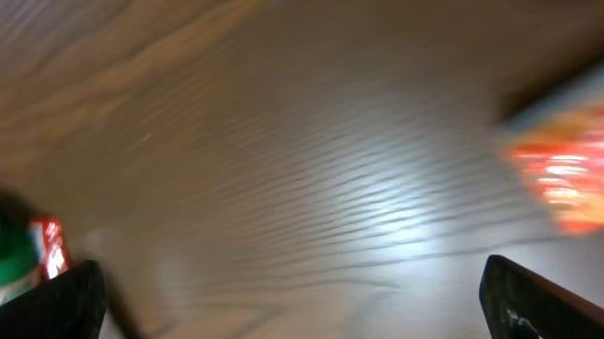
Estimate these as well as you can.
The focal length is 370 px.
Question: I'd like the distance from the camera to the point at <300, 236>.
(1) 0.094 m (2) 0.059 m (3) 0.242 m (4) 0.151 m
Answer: (3) 0.242 m

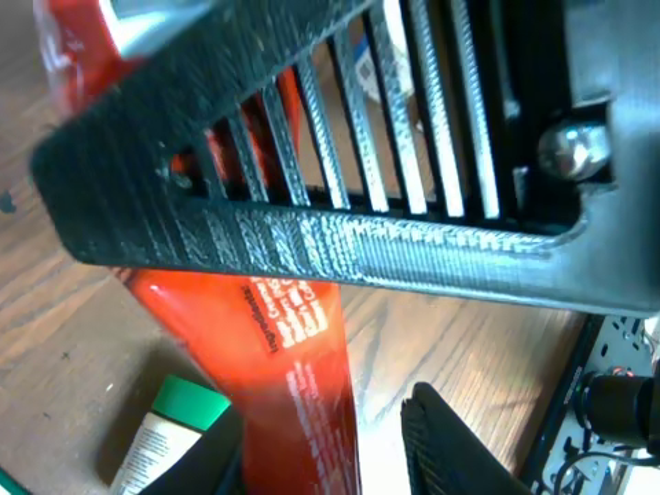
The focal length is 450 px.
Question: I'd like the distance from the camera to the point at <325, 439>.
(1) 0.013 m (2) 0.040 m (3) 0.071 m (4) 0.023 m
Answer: (3) 0.071 m

